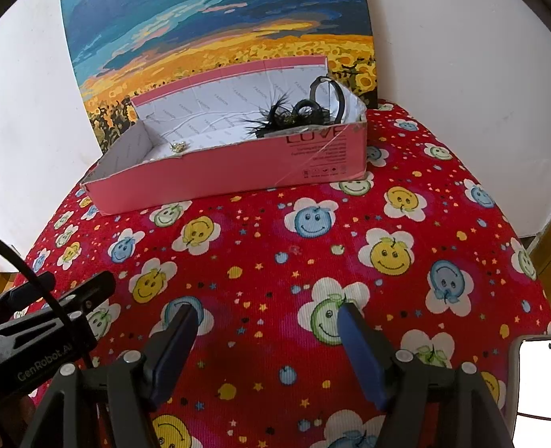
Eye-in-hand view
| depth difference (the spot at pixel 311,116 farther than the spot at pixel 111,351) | 3.6 inches |
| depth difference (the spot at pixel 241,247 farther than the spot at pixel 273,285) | 1.0 inches |
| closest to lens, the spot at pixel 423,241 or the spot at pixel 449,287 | the spot at pixel 449,287 |
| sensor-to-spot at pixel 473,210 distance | 5.9 inches |
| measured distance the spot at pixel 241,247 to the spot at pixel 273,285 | 1.5 inches |
